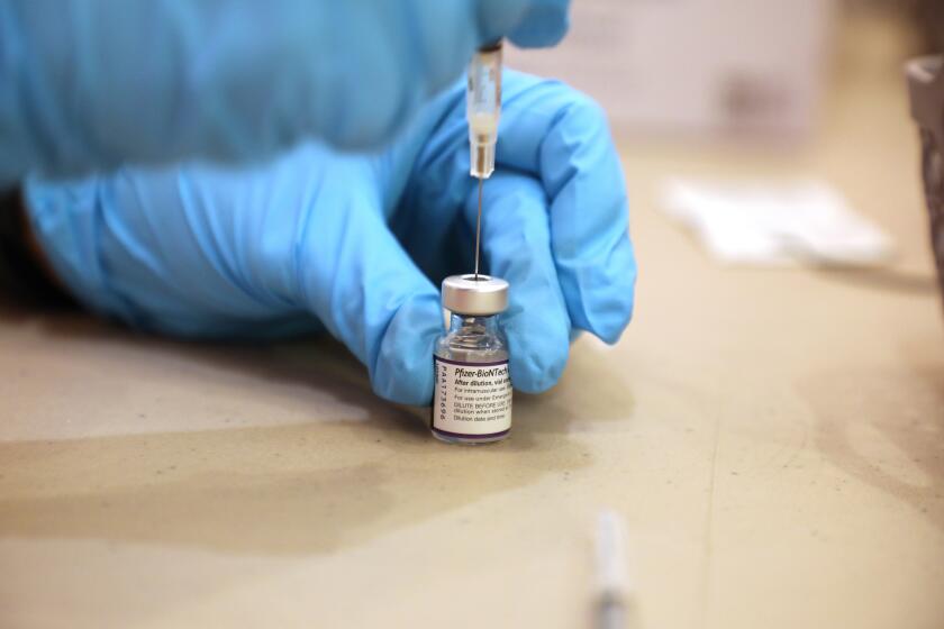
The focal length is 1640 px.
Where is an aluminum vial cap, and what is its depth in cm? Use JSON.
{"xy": [474, 294], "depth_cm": 32.4}
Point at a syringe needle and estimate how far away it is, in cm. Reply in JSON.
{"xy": [479, 227], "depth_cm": 34.5}
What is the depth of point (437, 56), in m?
0.278
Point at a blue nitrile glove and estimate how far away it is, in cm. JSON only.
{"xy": [366, 238], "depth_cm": 35.1}
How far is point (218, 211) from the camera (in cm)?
37.3
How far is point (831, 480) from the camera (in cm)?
33.4
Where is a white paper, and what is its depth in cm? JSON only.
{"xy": [774, 224], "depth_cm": 57.6}
